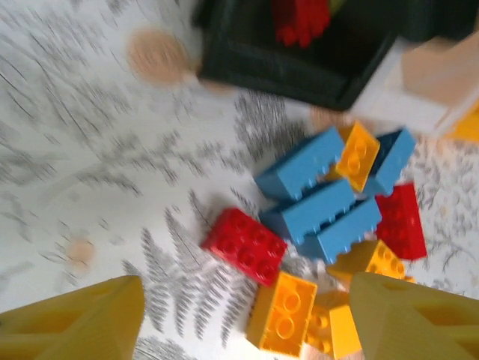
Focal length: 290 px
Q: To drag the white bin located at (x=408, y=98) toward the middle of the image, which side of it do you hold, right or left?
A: left
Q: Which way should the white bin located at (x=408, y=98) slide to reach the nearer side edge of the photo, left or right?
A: right
